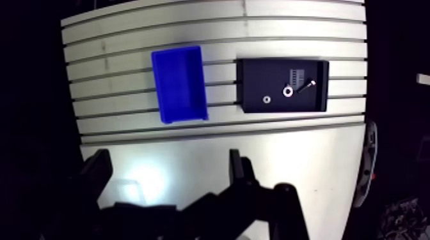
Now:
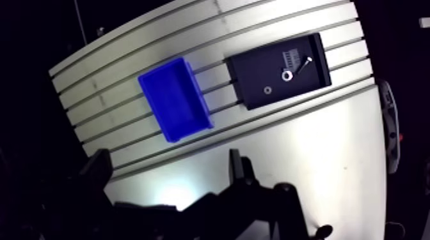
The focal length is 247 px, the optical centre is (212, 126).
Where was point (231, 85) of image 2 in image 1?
[234, 85]
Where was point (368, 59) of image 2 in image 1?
[364, 98]
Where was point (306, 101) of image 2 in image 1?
[298, 119]
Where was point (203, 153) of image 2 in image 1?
[189, 141]
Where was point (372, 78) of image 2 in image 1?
[363, 116]
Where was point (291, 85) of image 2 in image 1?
[289, 101]
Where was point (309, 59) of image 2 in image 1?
[312, 82]
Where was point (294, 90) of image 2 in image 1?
[290, 107]
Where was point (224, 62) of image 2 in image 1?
[234, 62]
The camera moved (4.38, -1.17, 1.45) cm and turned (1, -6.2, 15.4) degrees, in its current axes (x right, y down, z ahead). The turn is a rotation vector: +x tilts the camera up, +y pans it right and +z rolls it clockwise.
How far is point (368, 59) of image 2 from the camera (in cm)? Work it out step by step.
In image 1: (364, 98)
Lens distortion: too large to triangulate
Depth: about 51.4 cm
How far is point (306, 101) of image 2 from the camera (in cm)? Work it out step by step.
In image 1: (298, 119)
Lens distortion: too large to triangulate
Depth: about 55.6 cm
